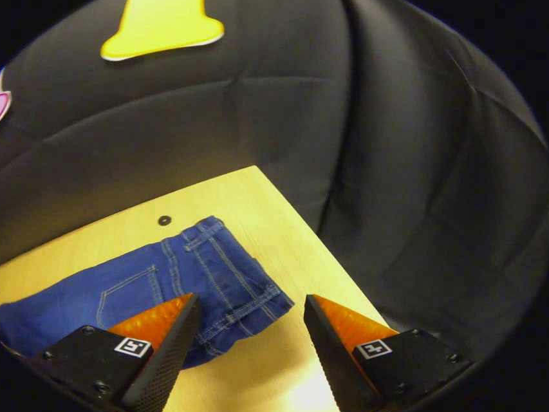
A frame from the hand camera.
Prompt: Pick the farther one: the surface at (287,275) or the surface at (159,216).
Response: the surface at (159,216)

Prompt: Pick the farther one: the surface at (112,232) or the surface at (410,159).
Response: the surface at (410,159)

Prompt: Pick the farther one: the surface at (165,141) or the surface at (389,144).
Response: the surface at (389,144)

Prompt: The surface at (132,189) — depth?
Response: 33.1 centimeters

